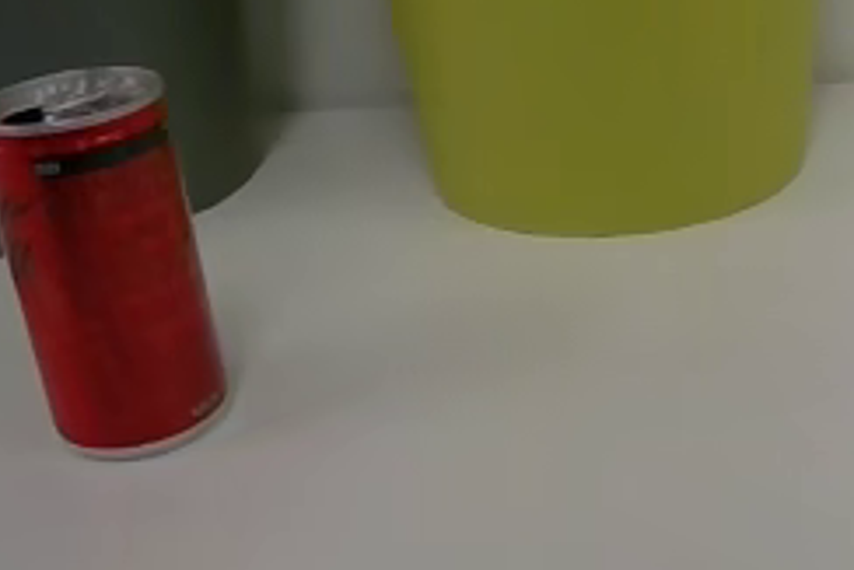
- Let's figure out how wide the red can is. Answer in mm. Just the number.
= 49
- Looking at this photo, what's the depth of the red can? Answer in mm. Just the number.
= 365
